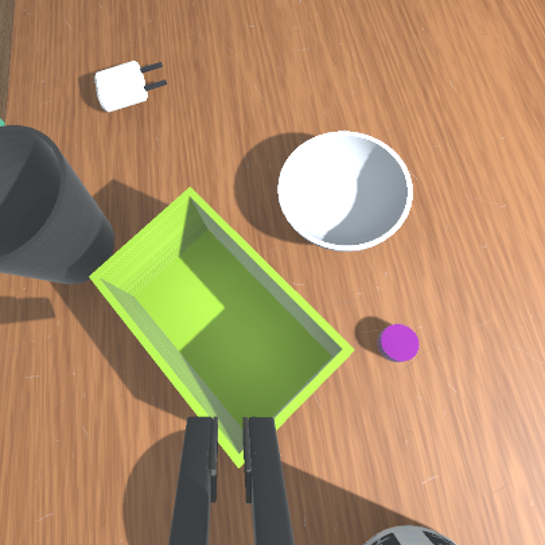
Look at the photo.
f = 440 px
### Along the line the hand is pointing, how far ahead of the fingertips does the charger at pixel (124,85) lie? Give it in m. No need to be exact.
Around 0.22 metres to go.

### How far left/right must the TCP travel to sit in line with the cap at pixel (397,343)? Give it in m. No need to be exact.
Approximately 0.10 metres right.

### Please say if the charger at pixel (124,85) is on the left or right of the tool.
Left, judging by the image.

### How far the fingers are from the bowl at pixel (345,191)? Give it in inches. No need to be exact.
8 inches, roughly.

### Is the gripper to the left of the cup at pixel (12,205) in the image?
No.

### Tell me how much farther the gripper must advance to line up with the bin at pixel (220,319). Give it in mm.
Roughly 138 millimetres ahead of the tips.

